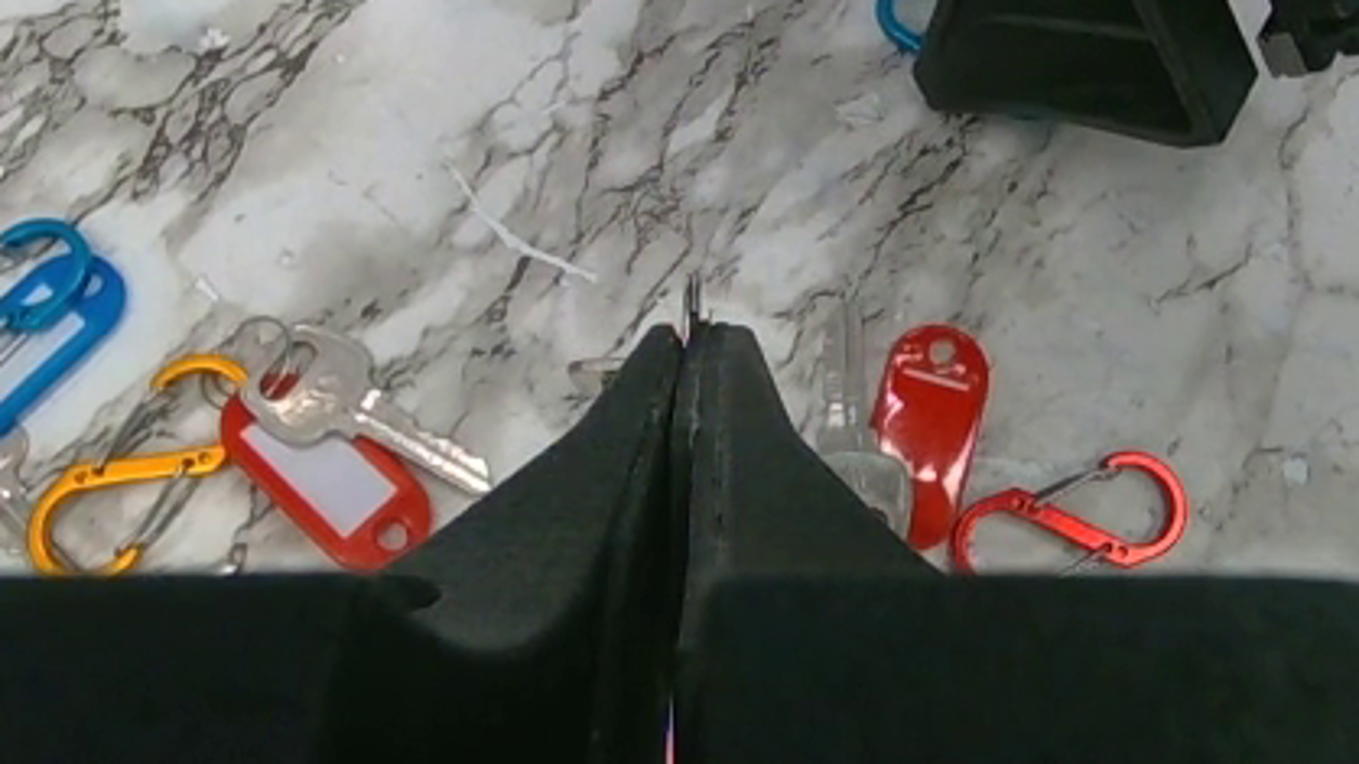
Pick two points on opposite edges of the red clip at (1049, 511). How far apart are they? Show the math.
Actual size ≈ 4.8 cm
Endpoints: (962, 513), (1187, 509)
Apparent size = √((1187 − 962)² + (513 − 509)²) = 225 px
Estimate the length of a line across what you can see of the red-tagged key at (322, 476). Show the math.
Actual size ≈ 1.9 cm
Endpoints: (286, 513), (359, 440)
Apparent size = √((359 − 286)² + (513 − 440)²) = 103 px
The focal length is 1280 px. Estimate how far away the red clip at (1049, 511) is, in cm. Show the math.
Depth = focal length × actual size ÷ apparent size = 1280 × 4.8 ÷ 225 = 27.3 cm
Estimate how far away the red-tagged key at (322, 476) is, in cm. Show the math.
Depth = focal length × actual size ÷ apparent size = 1280 × 1.9 ÷ 103 = 23.6 cm
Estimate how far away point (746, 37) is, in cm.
29.9
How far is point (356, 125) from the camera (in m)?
0.283
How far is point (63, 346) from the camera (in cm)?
25.6
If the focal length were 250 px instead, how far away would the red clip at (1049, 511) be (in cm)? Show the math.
Depth = focal length × actual size ÷ apparent size = 250 × 4.8 ÷ 225 = 5.3 cm
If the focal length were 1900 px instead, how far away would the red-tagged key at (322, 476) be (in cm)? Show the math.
Depth = focal length × actual size ÷ apparent size = 1900 × 1.9 ÷ 103 = 35.0 cm
